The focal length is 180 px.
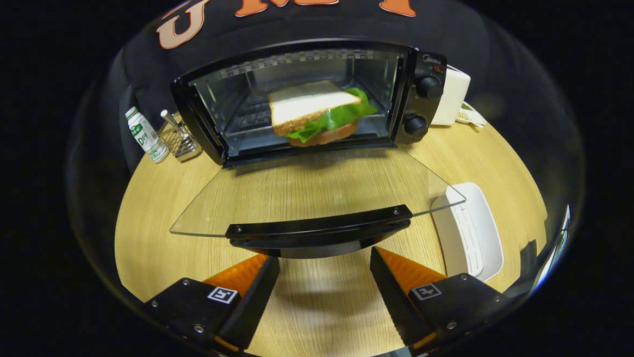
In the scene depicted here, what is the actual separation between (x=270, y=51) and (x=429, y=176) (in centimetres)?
28.5

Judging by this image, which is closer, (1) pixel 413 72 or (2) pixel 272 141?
(1) pixel 413 72

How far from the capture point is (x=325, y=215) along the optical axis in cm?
21.2

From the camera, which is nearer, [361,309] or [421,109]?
[361,309]

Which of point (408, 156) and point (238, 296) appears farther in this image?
point (408, 156)

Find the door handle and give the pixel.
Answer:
(319, 227)

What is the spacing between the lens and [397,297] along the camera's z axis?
71mm

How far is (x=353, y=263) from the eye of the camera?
0.561 ft

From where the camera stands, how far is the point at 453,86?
207mm

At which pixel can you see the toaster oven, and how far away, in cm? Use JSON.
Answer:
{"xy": [306, 97], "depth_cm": 19.8}

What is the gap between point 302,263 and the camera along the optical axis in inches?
6.87

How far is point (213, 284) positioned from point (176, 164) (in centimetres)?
35.6

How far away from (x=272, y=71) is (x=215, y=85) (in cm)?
16.4

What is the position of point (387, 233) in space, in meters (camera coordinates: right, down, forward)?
(0.044, 0.039, 0.101)

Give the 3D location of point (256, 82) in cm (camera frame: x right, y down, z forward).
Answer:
(-13.0, -23.2, 31.1)

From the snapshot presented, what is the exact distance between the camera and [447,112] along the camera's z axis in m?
0.272

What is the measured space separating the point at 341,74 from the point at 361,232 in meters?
0.401

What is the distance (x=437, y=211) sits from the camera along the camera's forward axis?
185 mm

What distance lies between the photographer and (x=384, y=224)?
103 millimetres
